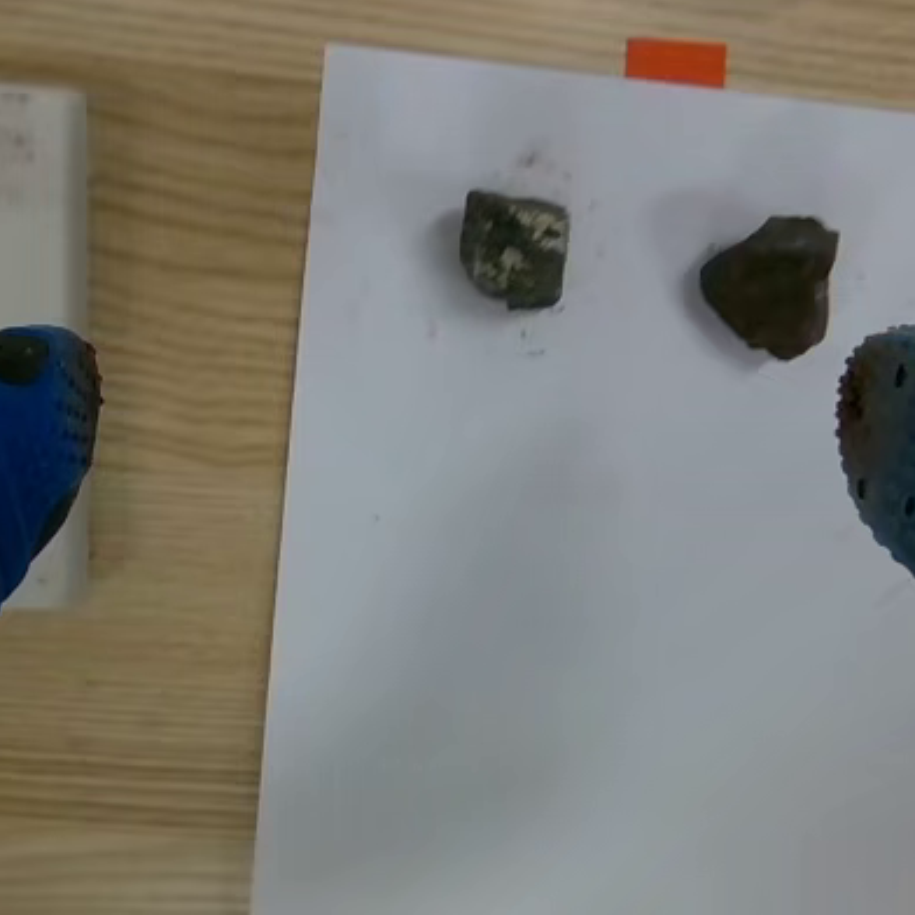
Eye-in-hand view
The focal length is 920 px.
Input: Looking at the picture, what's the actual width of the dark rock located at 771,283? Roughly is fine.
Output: 0.02 meters
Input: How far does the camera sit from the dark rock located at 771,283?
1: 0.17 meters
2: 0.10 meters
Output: 1: 0.17 meters
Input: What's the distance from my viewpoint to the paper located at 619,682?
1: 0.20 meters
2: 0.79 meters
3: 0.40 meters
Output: 1: 0.20 meters
